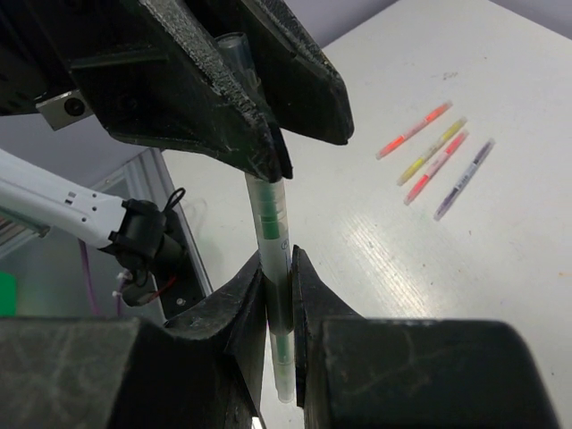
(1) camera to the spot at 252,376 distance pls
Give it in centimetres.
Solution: 9.7 centimetres
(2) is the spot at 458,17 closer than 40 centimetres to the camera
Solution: nope
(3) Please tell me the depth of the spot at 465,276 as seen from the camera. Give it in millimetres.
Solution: 442 millimetres
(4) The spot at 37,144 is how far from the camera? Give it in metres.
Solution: 0.655 metres
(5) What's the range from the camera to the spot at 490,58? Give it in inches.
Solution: 23.3 inches
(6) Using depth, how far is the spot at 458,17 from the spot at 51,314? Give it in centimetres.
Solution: 93.3 centimetres
